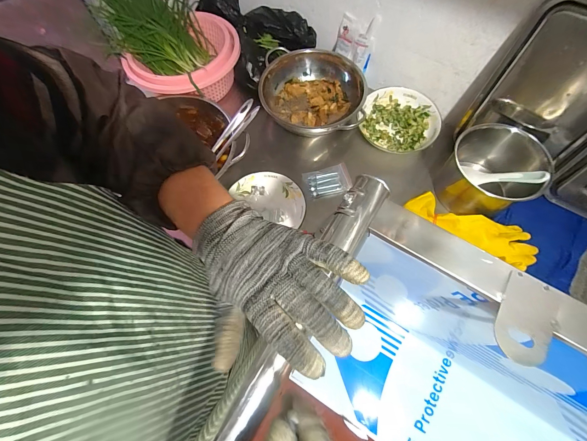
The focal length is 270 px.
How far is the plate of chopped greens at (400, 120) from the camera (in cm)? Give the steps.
Edges: (359, 125), (441, 125)
Physical span ≈ 21.1 cm
Span in the image = 441 − 359 = 82 px
Distance from the camera = focal length × physical span ÷ span in the image = 270 × 21.1 ÷ 82 = 69.5 cm
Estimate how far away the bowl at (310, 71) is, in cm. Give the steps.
Edges: (257, 92), (367, 92)
Physical span ≈ 28.4 cm
Span in the image = 367 − 257 = 110 px
Distance from the camera = focal length × physical span ÷ span in the image = 270 × 28.4 ÷ 110 = 69.7 cm
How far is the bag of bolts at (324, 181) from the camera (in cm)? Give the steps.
Edges: (303, 189), (349, 176)
Physical span ≈ 11.2 cm
Span in the image = √((349 − 303)² + (189 − 176)²) = 48 px
Distance from the camera = focal length × physical span ÷ span in the image = 270 × 11.2 ÷ 48 = 63.0 cm
